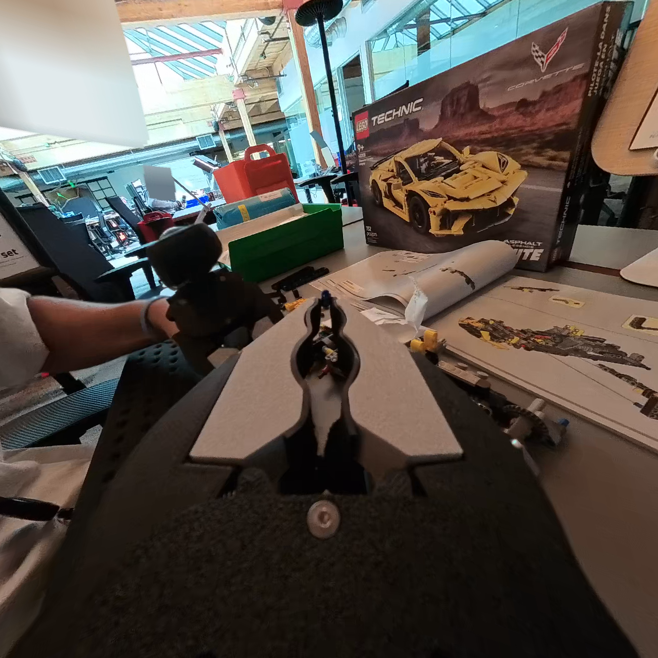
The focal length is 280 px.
Prompt: How far from the camera would you say the surface at (x=399, y=428) is?
1) 0.11 m
2) 0.07 m
3) 0.05 m
4) 0.16 m
Response: 2

Prompt: Which one's nearer, the surface at (x=633, y=344) or the surface at (x=71, y=258)?
1) the surface at (x=71, y=258)
2) the surface at (x=633, y=344)
Response: 2

Prompt: Can you tell how far the surface at (x=482, y=270) is from the camera?
1) 1.22 m
2) 0.36 m
3) 0.19 m
4) 0.66 m
Response: 2

Prompt: Can you see whether the surface at (x=35, y=169) or the surface at (x=655, y=420) is farther from the camera?
1) the surface at (x=655, y=420)
2) the surface at (x=35, y=169)
Response: 2

Prompt: Is the surface at (x=427, y=144) less than 0.3 m out from the lens?
1) No
2) Yes
Response: 1

